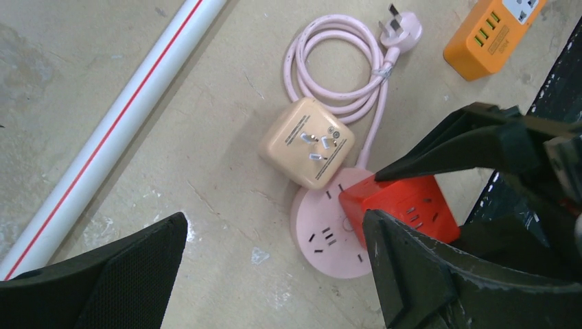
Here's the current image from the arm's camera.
Q: After turning this image a quarter turn counterclockwise, is the red square socket adapter below or above the beige square plug block at x=308, y=140?
A: Above
Q: If a robot sorting these two by position mixed up its rule and ordered them right-to-left instead of left-to-right, which comes first, the red square socket adapter or the beige square plug block at x=308, y=140?
A: The red square socket adapter
